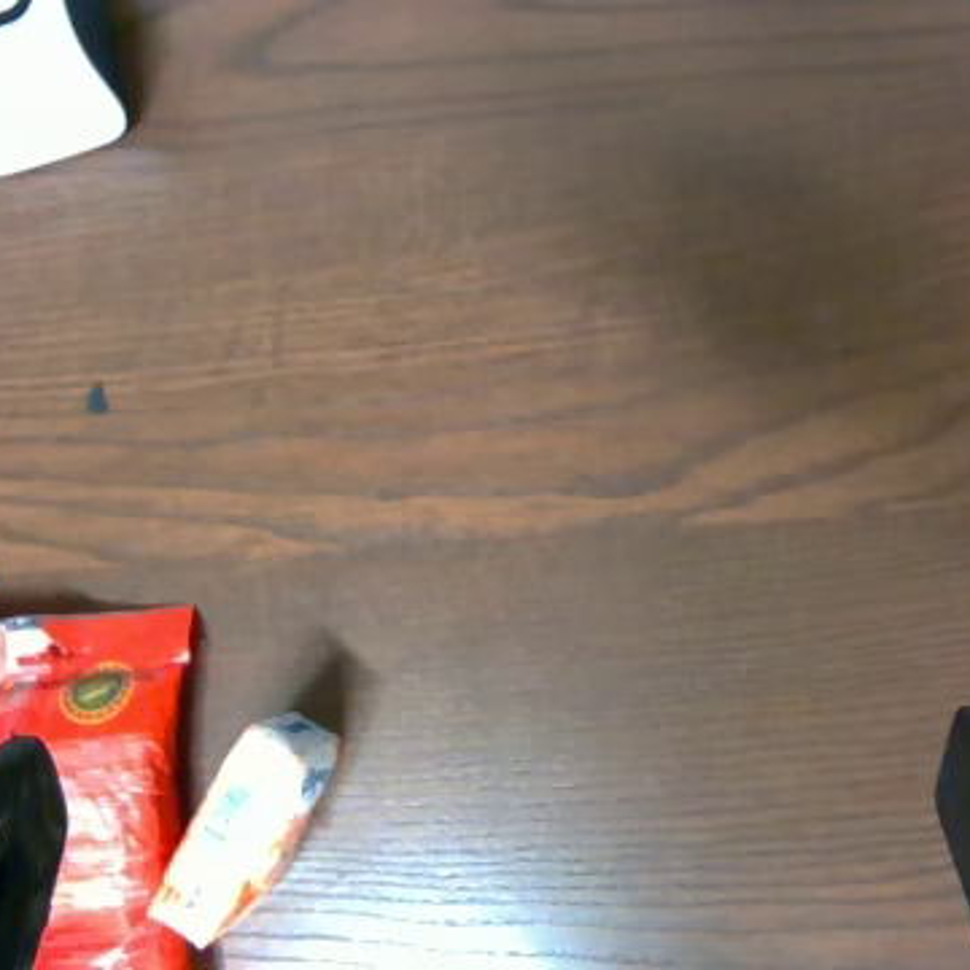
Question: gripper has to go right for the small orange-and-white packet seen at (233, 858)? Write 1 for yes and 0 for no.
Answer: 0

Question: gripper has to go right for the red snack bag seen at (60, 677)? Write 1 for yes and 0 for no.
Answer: 0

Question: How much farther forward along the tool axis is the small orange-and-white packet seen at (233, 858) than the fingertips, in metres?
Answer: ~0.145 metres

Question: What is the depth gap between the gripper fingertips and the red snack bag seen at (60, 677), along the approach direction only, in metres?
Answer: ~0.215 metres

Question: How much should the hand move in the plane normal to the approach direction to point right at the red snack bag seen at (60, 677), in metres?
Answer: 0.171 metres left; 0.148 metres down

